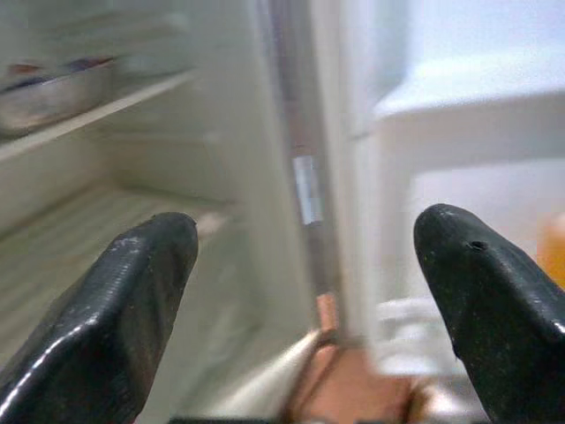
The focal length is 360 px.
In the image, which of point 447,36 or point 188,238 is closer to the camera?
point 188,238

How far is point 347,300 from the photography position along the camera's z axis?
464mm

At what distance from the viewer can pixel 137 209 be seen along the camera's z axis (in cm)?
46.3

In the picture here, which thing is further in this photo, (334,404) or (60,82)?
(334,404)

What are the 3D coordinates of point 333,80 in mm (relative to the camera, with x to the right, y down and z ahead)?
(40, -105, 288)

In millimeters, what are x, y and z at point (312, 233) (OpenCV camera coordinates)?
(35, 27, 436)

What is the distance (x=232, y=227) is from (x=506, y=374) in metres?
0.408

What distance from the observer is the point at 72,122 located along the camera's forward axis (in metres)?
0.291

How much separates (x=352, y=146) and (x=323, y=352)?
1.288 feet

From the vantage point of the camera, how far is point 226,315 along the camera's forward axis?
0.492 m

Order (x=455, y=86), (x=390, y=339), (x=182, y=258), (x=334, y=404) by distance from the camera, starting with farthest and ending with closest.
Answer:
1. (x=334, y=404)
2. (x=390, y=339)
3. (x=455, y=86)
4. (x=182, y=258)

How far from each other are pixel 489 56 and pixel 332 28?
0.125 meters

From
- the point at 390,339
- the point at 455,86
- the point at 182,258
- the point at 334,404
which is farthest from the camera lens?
the point at 334,404

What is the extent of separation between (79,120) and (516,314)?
32.7 cm

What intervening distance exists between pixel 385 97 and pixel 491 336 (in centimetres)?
22.0

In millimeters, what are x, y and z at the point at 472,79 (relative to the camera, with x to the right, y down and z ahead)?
(140, -98, 265)

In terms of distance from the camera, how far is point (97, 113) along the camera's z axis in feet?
1.007

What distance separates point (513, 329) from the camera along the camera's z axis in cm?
6.4

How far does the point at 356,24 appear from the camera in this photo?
0.741 ft

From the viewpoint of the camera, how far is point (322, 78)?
1.019 ft

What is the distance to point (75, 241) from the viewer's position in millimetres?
423

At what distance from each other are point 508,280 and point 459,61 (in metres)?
0.268

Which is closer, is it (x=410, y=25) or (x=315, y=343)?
(x=410, y=25)
